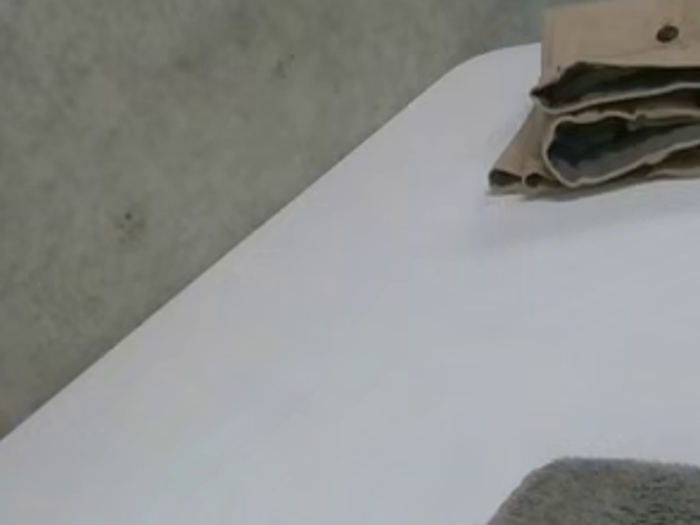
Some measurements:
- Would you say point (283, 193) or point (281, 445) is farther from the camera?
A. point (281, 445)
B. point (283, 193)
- B
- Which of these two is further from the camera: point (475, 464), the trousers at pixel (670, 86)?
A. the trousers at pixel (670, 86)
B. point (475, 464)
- A
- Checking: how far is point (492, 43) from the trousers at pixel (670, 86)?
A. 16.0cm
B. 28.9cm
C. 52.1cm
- C
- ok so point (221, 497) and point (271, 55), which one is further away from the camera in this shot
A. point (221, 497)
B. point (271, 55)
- B
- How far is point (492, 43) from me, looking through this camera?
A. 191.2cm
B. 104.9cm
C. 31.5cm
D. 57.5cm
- B
